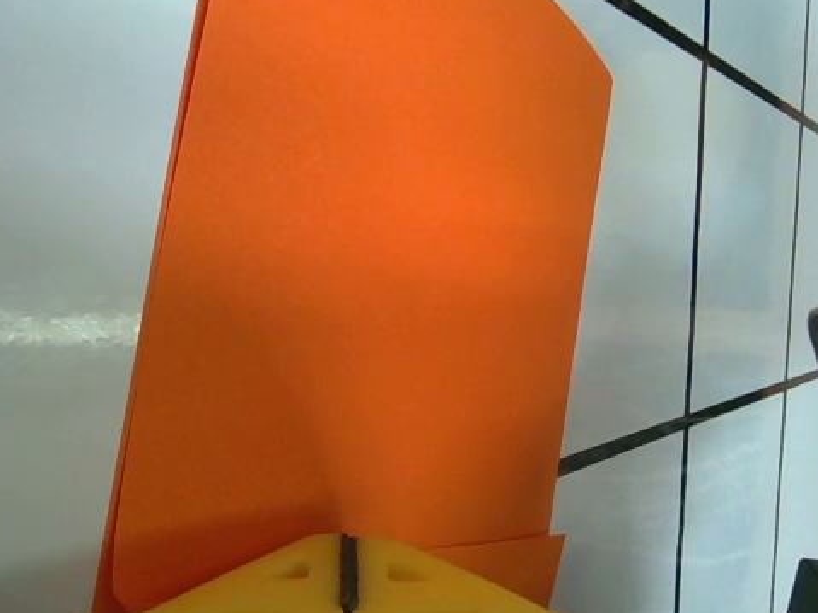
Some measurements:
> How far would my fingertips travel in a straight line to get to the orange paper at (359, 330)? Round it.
about 3 centimeters
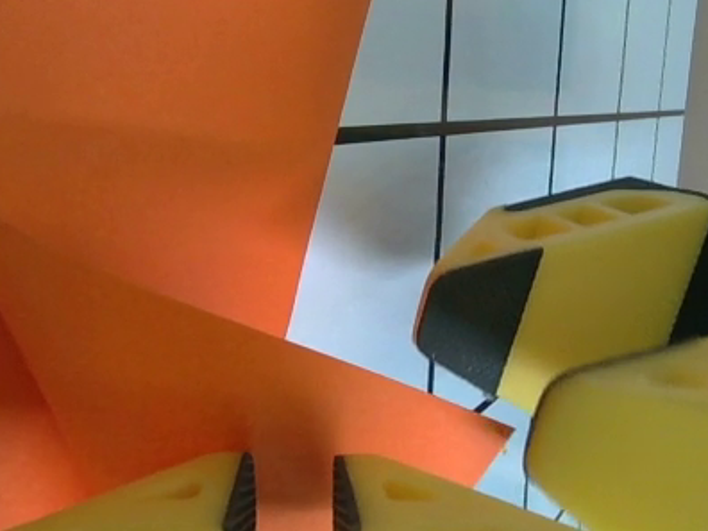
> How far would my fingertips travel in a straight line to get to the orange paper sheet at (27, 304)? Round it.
about 4 centimeters
